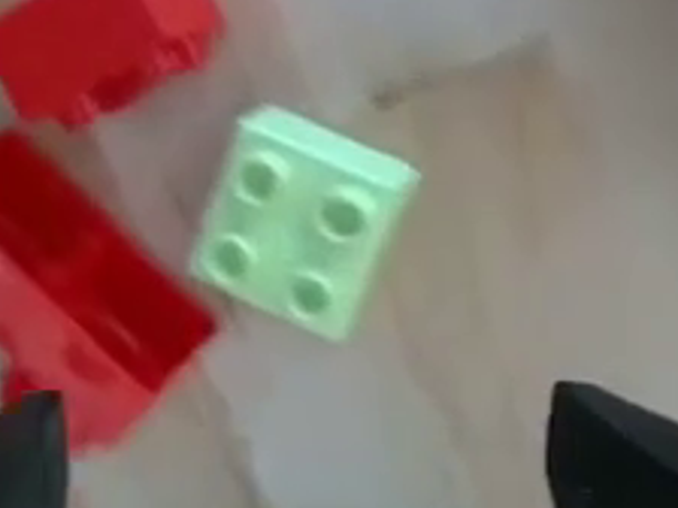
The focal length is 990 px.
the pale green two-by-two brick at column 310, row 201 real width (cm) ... 3.1
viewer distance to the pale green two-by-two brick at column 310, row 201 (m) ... 0.174
